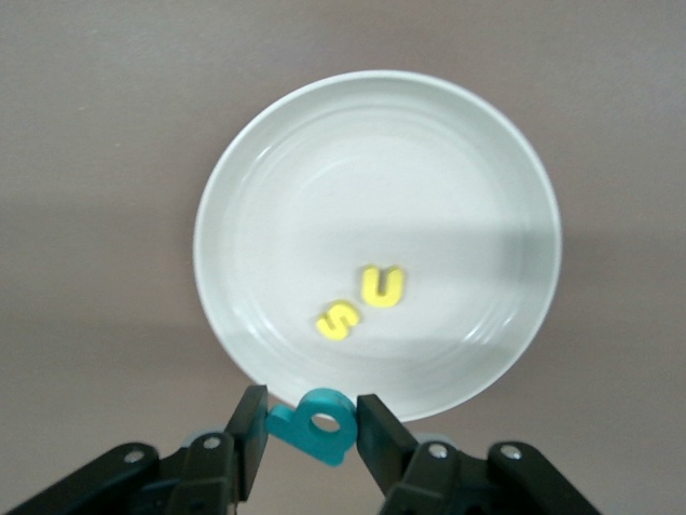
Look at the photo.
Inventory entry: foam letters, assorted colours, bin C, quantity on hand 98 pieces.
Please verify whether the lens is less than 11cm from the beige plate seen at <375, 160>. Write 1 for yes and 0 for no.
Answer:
0
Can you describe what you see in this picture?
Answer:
A black gripper is holding a teal letter-shaped piece in front of a round white plate that has a yellow U and a yellow S on it.
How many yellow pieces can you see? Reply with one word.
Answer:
Two
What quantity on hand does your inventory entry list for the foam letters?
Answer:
The entry lists 98 pieces on hand.
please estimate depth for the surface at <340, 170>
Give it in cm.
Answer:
roughly 23.3cm
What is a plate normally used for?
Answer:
A plate is normally used for serving or holding food.
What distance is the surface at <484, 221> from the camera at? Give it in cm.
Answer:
roughly 23.8cm
